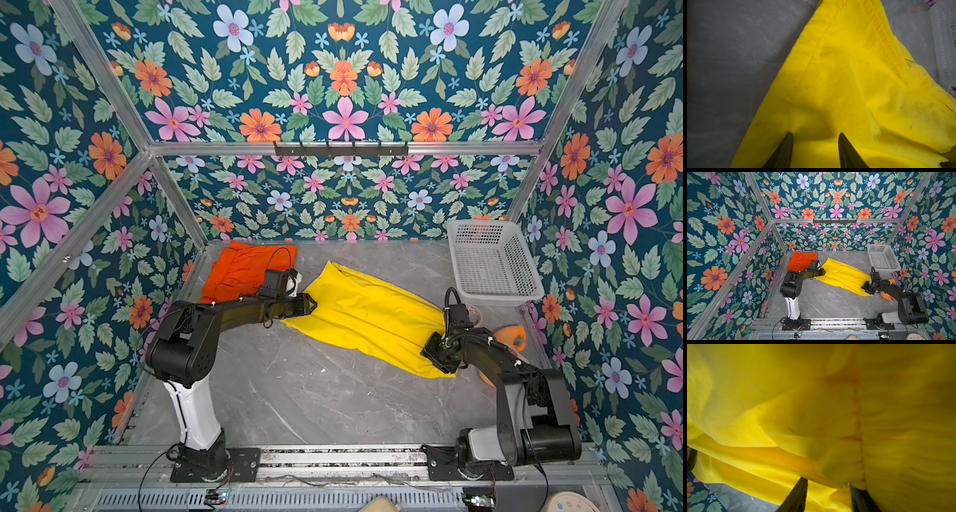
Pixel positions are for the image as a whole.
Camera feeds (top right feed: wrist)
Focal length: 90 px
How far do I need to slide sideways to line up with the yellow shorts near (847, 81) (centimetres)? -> It's 4.1 cm right.
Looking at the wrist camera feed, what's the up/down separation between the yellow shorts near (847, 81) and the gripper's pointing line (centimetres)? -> Roughly 3.9 cm up.
